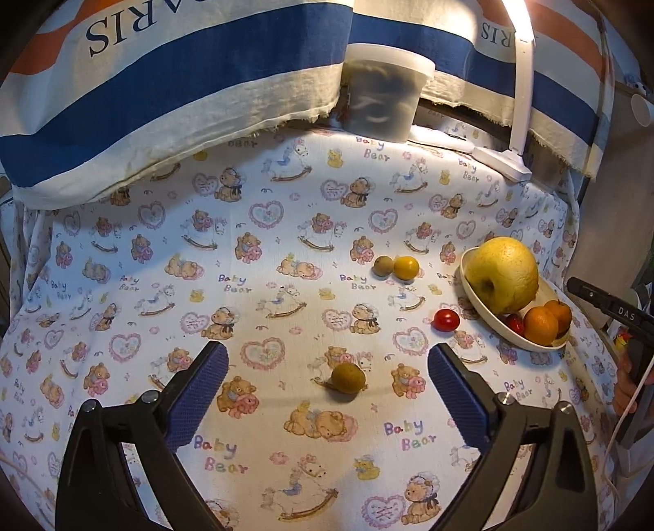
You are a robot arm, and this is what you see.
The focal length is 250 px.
**Question:** Locate a small brown-green fruit and estimate the distance from the camera (m).
**Answer:** (x=348, y=378), 0.162 metres

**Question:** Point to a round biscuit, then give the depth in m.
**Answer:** I can't answer that: there isn't a round biscuit in the photo.

**Question:** Locate a brown fruit and estimate the distance from the camera (m).
**Answer:** (x=384, y=266), 0.277 metres

**Question:** Is the surface at (x=151, y=92) further away from the camera than the surface at (x=529, y=177)? (yes/no)
**Answer:** no

**Question:** Work out how far the surface at (x=377, y=233) is from the camera's viewpoint. I need it in m. Tell me briefly.
**Answer:** The camera depth at the surface at (x=377, y=233) is 0.291 metres.

**Question:** Where in the image do you see a red cherry tomato, and how far from the camera (in m)?
**Answer:** (x=446, y=320), 0.220 metres

